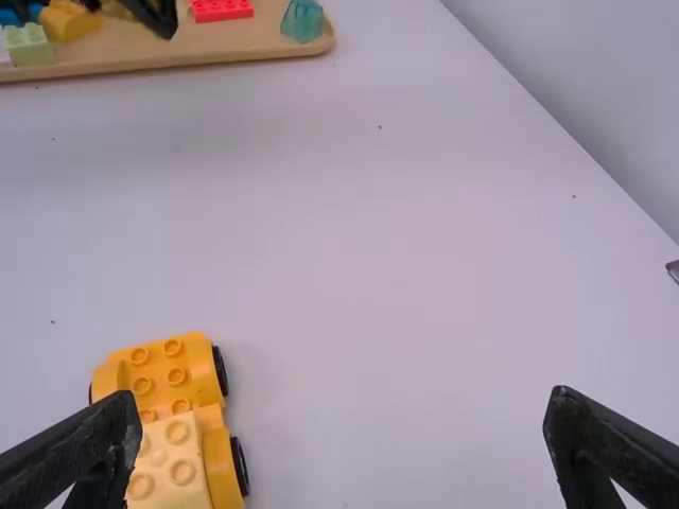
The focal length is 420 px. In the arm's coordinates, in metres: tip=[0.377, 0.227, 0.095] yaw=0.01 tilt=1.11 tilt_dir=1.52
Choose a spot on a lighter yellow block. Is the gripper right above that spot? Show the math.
Lighter yellow block: pixel (173, 456)
Going straight down, the gripper lands at: (314, 497)
Error right in the picture ~ -0.060 m
Error up in the picture ~ 0.009 m
Picture right, in the arm's axes = (cos(yaw), sin(yaw)) = (cos(0.01), sin(0.01)) = (1.000, 0.010)
Picture up, in the arm's axes = (-sin(yaw), cos(yaw)) = (-0.010, 1.000)
Move = error right * picture right + error up * picture up = -0.060 * (1.000, 0.010) + 0.009 * (-0.010, 1.000) = (-0.060, 0.008) m
Target = tip + move = (0.377, 0.227) + (-0.060, 0.008) = (0.317, 0.235) m
Distance to move = sqrt((-0.060)**2 + 0.008**2) = 0.061 m
Lined up (within 0.02 m)? 0.061 >= 0.02, so no
